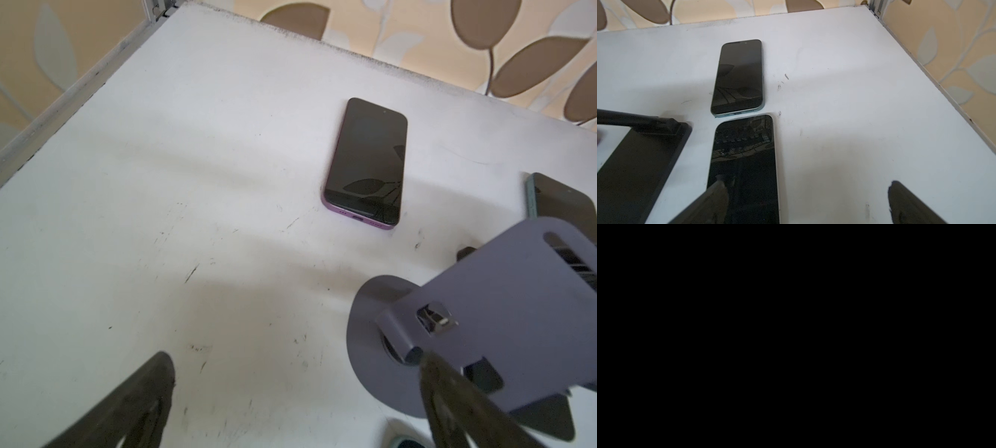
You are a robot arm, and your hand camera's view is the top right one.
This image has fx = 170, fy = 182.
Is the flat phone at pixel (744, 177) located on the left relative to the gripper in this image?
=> Yes.
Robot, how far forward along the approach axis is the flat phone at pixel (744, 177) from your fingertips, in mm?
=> Looks like 61 mm.
